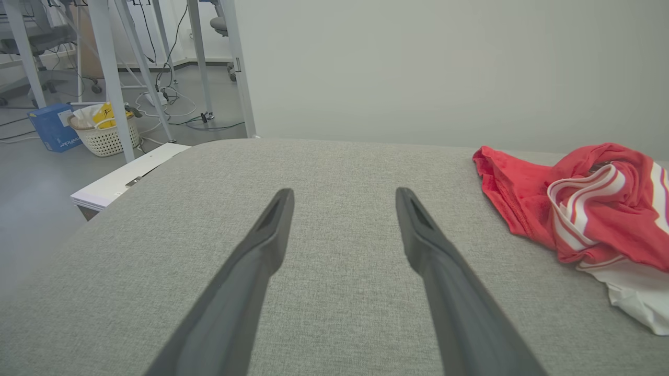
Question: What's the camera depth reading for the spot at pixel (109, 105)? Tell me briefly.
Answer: 120.9 cm.

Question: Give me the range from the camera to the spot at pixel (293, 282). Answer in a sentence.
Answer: Its depth is about 21.9 cm.

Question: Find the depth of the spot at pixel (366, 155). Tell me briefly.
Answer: Close to 40.7 cm.

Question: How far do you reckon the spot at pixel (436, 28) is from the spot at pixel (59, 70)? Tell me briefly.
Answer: Best guess: 316.4 cm.

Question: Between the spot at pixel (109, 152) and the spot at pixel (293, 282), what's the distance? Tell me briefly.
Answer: Just about 142.7 cm.

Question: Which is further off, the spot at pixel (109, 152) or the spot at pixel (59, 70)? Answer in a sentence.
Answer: I think the spot at pixel (59, 70).

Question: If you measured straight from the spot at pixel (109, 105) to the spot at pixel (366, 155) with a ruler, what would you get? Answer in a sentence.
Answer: I get 144.2 cm.

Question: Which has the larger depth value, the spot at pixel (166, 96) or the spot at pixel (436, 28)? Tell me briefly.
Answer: The spot at pixel (166, 96), I'd say.

